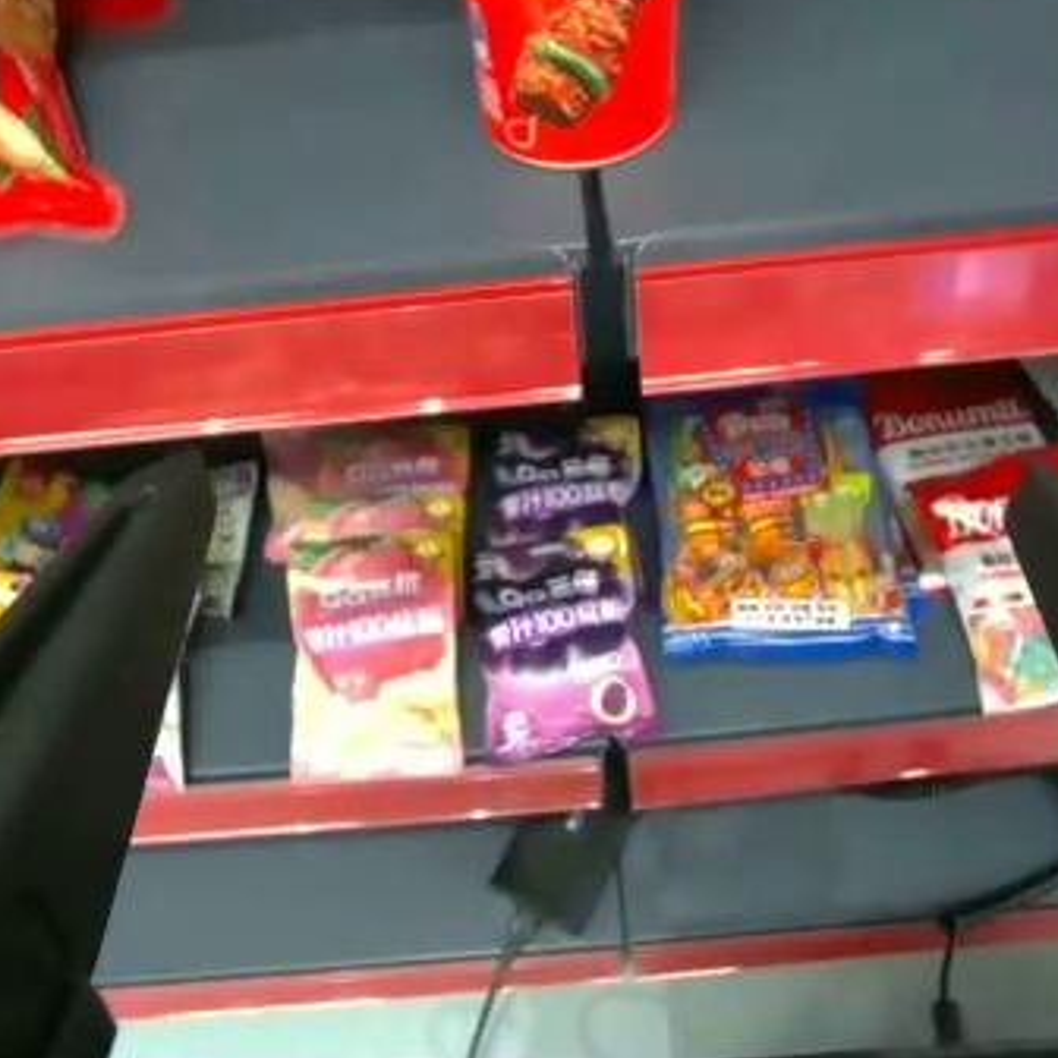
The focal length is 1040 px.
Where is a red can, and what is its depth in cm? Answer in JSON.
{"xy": [574, 11], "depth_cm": 29.3}
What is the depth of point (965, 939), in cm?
98.8
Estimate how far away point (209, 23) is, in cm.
40.3
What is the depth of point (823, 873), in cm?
99.2
